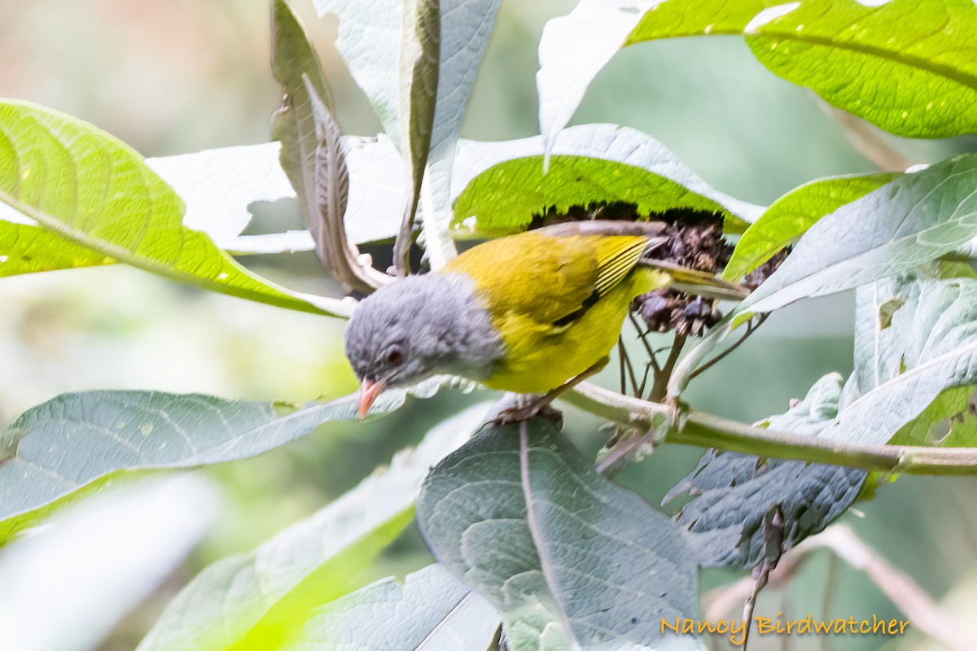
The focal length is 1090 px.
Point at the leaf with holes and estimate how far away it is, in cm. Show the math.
Pixel: (766, 490)
Opposite edges: (692, 544), (840, 392)
Size in pixels = √((840 − 692)² + (544 − 392)²) = 212 px
Physical size ≈ 6.7 cm
Distance from the camera = focal length × physical size ÷ size in pixels = 1090 × 6.7 ÷ 212 = 34.4 cm
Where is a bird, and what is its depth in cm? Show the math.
Pixel: (518, 311)
Opposite edges: (348, 357), (741, 287)
Size in pixels = √((741 − 348)² + (357 − 287)²) = 399 px
Physical size ≈ 14.4 cm
Distance from the camera = focal length × physical size ÷ size in pixels = 1090 × 14.4 ÷ 399 = 39.3 cm
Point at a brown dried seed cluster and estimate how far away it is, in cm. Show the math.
Pixel: (681, 251)
Opposite edges: (550, 208), (753, 288)
Size in pixels = √((753 − 550)² + (288 − 208)²) = 218 px
Physical size ≈ 7.7 cm
Distance from the camera = focal length × physical size ÷ size in pixels = 1090 × 7.7 ÷ 218 = 38.5 cm
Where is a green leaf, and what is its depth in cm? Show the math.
Pixel: (580, 180)
Opposite edges: (457, 180), (762, 209)
Size in pixels = √((762 − 457)² + (209 − 180)²) = 306 px
Physical size ≈ 10.9 cm
Distance from the camera = focal length × physical size ÷ size in pixels = 1090 × 10.9 ÷ 306 = 38.8 cm
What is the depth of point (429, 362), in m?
0.39
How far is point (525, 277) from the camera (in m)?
0.40
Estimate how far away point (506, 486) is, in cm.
31.5
